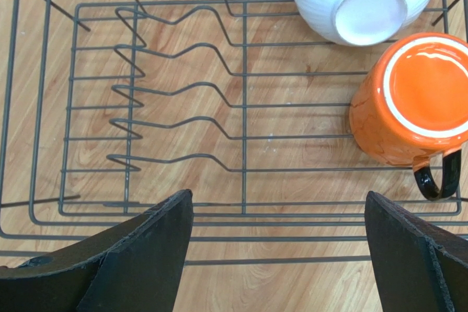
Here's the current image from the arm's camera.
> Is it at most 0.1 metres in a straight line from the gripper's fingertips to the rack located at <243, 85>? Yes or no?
no
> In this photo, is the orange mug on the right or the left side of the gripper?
right
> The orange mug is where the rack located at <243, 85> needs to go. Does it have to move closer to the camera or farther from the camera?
closer
